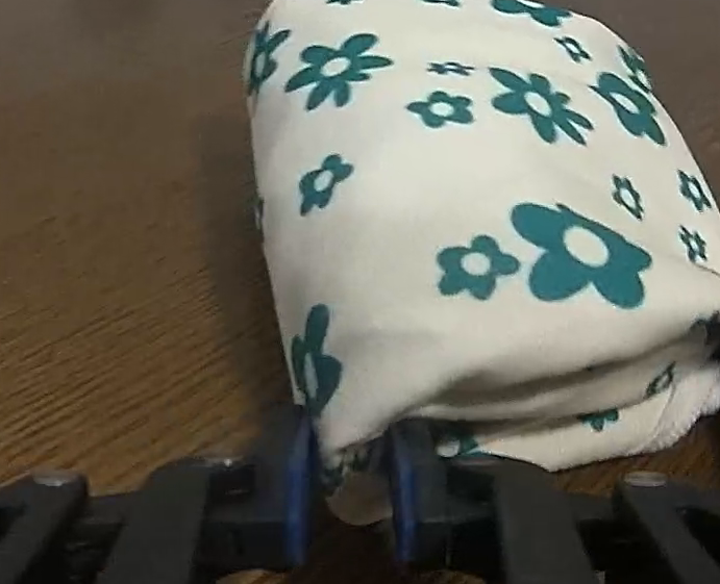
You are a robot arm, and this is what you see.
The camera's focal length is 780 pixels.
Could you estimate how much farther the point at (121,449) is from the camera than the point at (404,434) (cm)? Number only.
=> 5.2
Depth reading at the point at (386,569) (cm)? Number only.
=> 15.9
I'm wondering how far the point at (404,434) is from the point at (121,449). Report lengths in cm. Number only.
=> 8.4
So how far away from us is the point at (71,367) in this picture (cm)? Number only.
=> 19.5
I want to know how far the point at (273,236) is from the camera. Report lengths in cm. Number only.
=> 17.8
